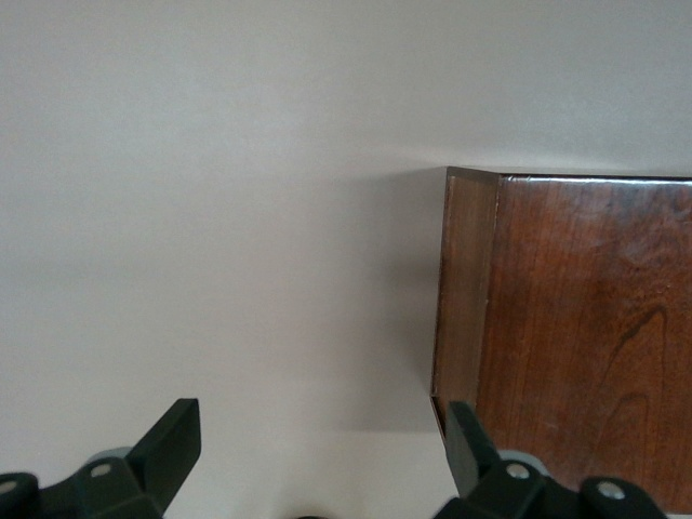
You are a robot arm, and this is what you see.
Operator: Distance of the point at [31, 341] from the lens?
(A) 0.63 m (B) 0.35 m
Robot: A
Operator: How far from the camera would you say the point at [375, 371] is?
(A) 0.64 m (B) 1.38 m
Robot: A
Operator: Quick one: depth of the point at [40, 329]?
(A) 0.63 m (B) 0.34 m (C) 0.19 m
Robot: A
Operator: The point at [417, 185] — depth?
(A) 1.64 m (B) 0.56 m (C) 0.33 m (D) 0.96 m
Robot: B
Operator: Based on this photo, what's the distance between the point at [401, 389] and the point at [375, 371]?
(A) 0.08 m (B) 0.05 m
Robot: B
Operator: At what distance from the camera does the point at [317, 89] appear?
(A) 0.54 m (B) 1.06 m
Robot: A
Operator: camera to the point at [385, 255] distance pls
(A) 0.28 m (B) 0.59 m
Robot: B
